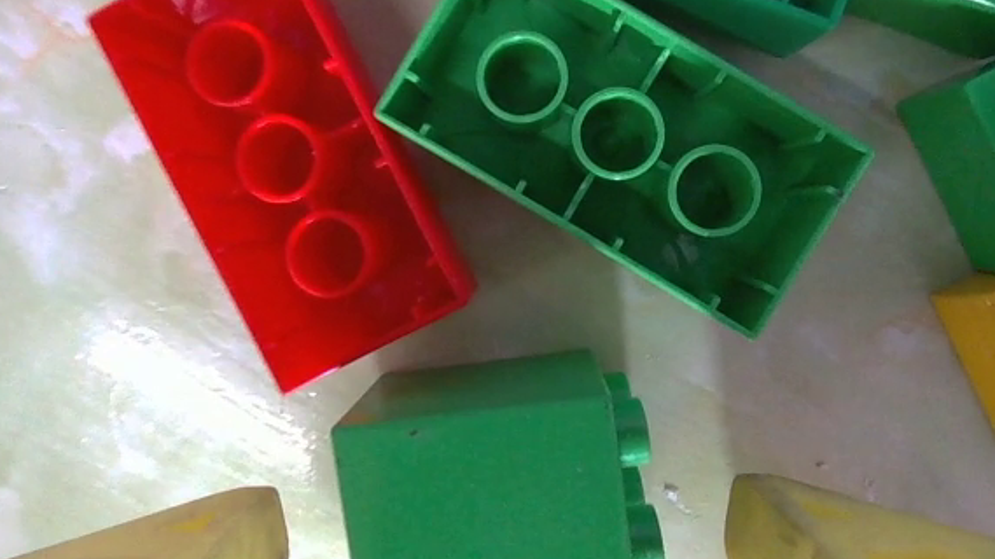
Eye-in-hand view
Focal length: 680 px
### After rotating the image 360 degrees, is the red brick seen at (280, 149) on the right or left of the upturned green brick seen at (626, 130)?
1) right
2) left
2

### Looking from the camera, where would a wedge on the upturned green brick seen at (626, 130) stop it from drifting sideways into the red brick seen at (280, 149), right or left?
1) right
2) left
2

